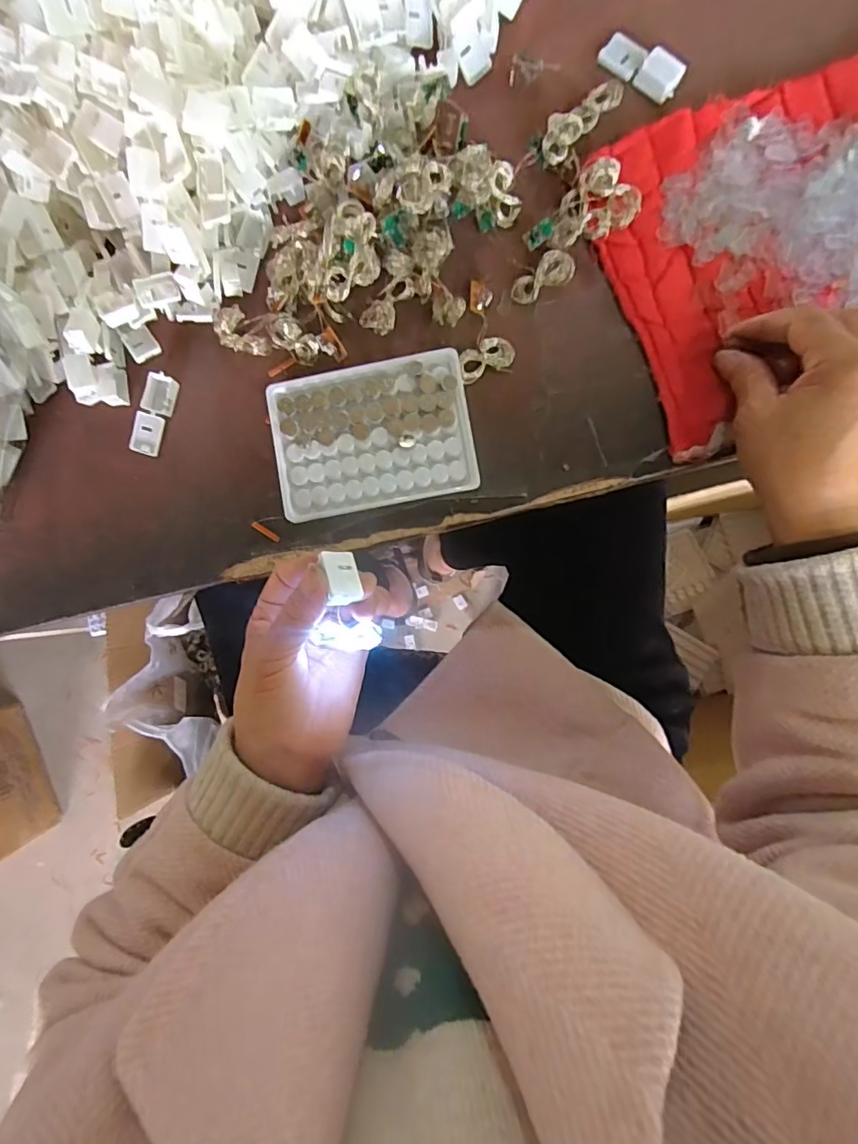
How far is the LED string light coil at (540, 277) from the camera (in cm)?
34.8
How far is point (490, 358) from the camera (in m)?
0.349
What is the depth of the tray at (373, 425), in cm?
35.4
